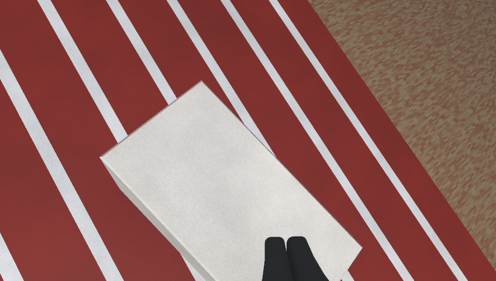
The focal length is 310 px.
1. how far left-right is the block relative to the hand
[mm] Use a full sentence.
To be in line with the block, the fingertips should slide 23 mm to the left.
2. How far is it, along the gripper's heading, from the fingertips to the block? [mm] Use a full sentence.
Projected onto the approach axis, the distance from the fingertips to the block comes to 31 mm.
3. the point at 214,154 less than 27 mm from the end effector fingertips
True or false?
false
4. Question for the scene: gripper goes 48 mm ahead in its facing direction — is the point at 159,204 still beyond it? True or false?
false
